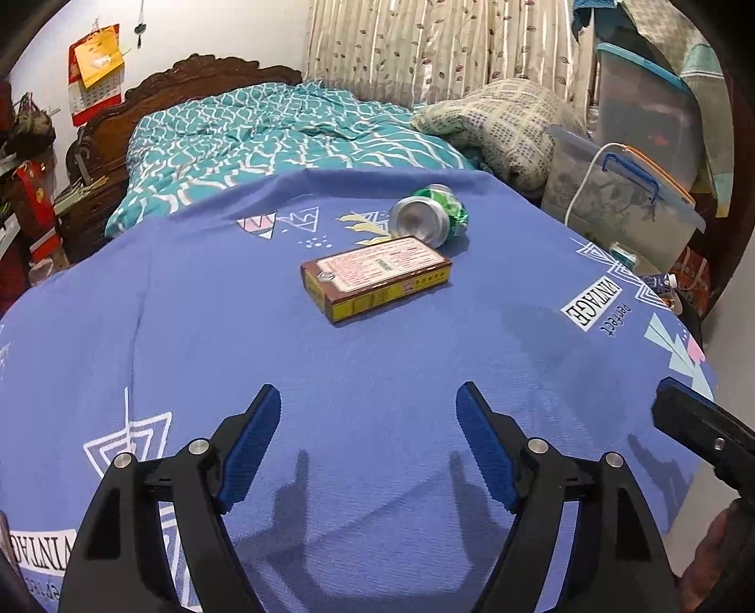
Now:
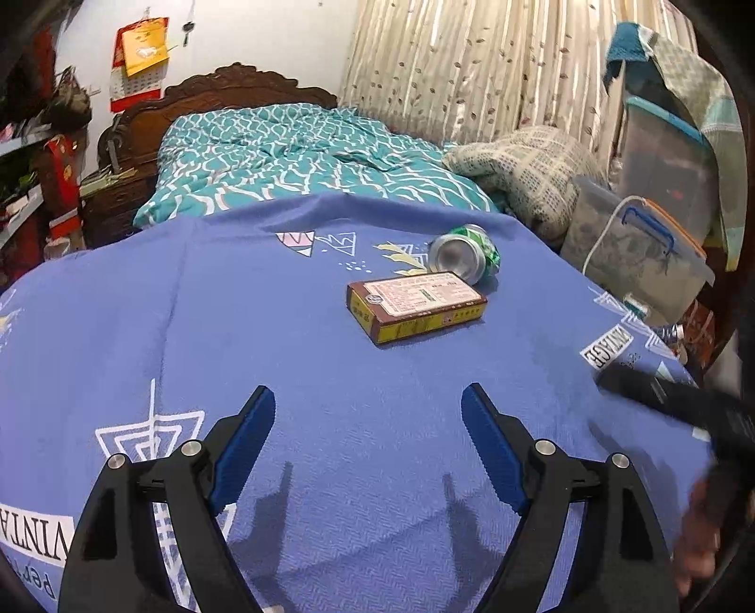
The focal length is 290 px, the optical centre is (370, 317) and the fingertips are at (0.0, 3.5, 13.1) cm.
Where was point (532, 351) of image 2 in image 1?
[507, 313]
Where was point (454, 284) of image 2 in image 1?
[415, 249]
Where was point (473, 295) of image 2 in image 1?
[436, 259]
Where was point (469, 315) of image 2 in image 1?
[433, 280]
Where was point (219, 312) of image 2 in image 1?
[182, 312]
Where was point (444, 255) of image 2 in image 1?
[405, 219]
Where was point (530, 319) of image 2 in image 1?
[503, 277]
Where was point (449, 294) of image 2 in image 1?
[408, 260]
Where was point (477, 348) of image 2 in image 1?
[445, 315]
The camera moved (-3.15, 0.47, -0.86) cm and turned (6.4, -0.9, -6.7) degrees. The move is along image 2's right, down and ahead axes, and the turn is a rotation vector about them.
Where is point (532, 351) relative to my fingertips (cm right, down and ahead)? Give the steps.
In image 1: (507, 313)
Lens distortion: too large to triangulate
Depth by eye ≈ 24.8 cm
Right of the camera ≈ 15.7 cm
Down from the camera ≈ 3.3 cm
Offset = (right, down, depth) - fingertips = (15.7, 3.3, 24.8) - (0.0, 3.5, 13.1) = (15.7, -0.2, 11.7) cm
Is that point where the fingertips would close? no
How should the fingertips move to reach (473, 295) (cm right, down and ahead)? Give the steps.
In image 1: (436, 259)
Lens distortion: too large to triangulate
Depth by eye ≈ 26.5 cm
Right of the camera ≈ 9.9 cm
Down from the camera ≈ -2.1 cm
Offset = (right, down, depth) - fingertips = (9.9, -2.1, 26.5) - (0.0, 3.5, 13.1) = (9.9, -5.6, 13.4) cm
Is that point where the fingertips would close? no
